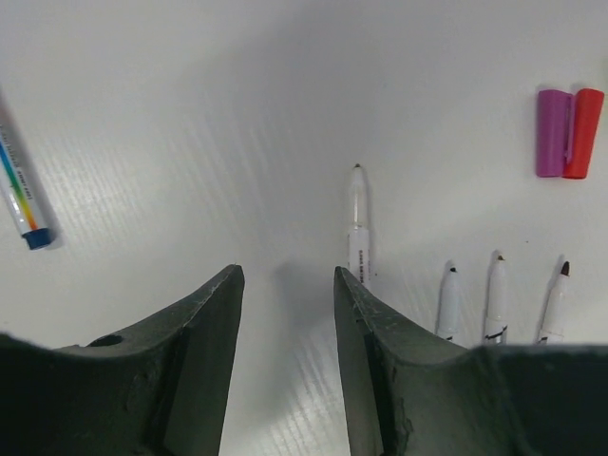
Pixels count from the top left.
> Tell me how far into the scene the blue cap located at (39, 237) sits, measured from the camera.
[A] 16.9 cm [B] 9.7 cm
A
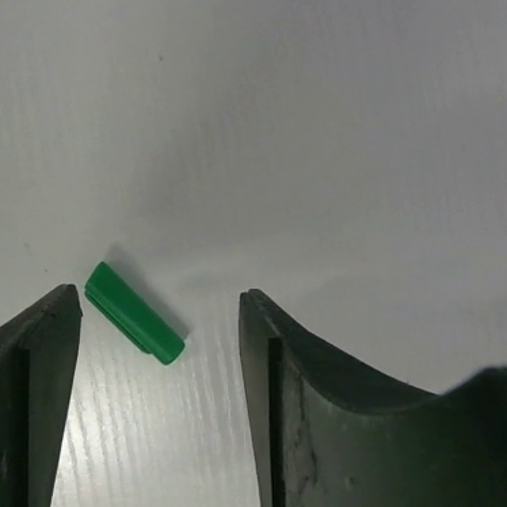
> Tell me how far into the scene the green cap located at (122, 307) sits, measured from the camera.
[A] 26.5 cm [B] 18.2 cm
B
